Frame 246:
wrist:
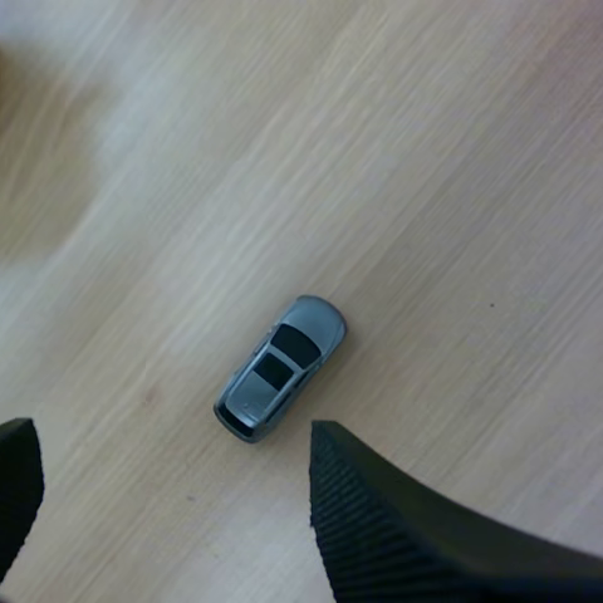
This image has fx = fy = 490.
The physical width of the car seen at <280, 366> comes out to 0.025m.
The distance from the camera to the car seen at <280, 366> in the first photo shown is 0.195m.
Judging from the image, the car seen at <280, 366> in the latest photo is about 0.067m long.
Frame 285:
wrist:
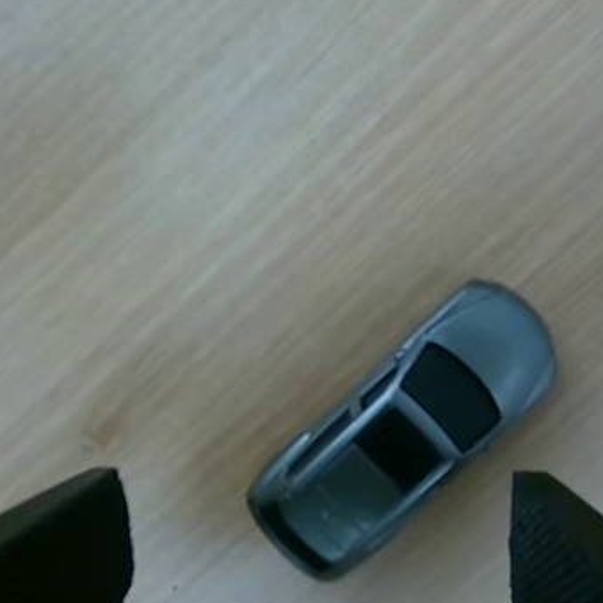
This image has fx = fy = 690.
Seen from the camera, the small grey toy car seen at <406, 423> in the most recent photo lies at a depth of 0.123m.
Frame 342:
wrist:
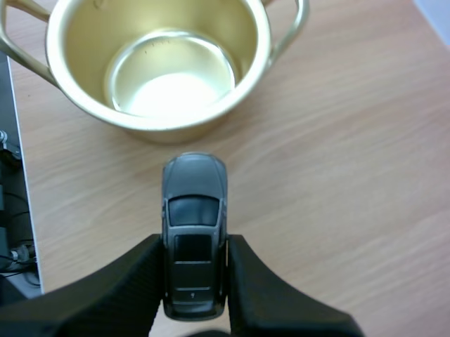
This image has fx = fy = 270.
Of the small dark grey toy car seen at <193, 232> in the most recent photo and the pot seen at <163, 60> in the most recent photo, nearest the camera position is the small dark grey toy car.
